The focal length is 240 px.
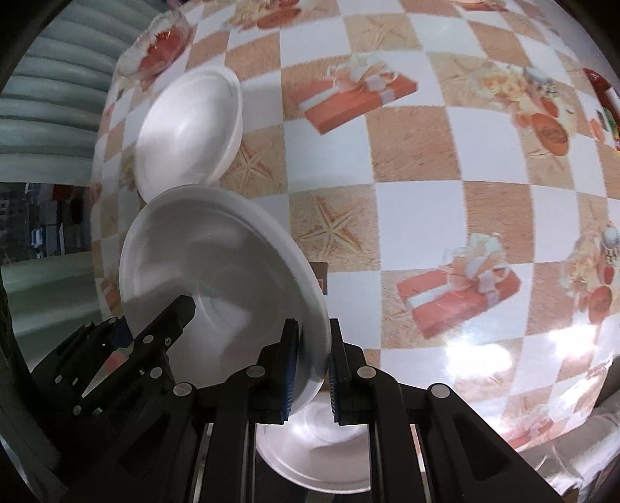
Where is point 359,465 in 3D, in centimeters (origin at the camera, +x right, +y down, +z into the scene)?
(4.7, 19.8, 17.0)

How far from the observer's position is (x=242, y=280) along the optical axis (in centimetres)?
14.4

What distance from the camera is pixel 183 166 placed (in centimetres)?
19.6

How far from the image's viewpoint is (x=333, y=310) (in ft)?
0.602

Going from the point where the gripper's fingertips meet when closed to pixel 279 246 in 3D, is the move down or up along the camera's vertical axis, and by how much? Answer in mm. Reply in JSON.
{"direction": "up", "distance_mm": 45}

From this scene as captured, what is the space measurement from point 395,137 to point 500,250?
118 millimetres

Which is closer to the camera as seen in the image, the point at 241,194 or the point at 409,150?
the point at 409,150

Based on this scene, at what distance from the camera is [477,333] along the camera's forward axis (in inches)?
6.05

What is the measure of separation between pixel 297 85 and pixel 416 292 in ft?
0.637

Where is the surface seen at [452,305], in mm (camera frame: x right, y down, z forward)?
(108, 30, 158)

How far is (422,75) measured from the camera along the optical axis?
13.0cm

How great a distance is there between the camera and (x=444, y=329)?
16.2cm

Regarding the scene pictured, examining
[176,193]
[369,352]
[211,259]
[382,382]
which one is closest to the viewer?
[382,382]

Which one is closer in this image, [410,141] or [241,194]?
[410,141]

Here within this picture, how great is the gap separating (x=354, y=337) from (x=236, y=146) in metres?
0.184

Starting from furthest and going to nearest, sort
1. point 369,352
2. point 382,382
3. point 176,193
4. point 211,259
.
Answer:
1. point 369,352
2. point 211,259
3. point 176,193
4. point 382,382

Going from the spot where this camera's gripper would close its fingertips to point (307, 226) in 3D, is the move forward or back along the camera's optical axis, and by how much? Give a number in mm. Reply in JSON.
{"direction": "forward", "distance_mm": 47}

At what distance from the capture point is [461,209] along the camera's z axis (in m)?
0.146

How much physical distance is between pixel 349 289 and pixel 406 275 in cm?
4.4

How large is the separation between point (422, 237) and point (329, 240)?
0.069 metres

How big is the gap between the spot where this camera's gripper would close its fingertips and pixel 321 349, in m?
0.030

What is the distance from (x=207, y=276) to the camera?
147mm

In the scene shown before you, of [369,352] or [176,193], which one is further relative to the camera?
[369,352]

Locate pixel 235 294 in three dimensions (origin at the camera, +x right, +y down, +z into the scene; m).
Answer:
(-0.049, 0.019, 0.148)

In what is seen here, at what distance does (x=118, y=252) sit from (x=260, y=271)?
26.0cm

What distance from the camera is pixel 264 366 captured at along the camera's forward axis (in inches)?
3.23

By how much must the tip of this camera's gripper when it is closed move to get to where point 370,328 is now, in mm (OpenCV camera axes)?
(45, 13, 49)
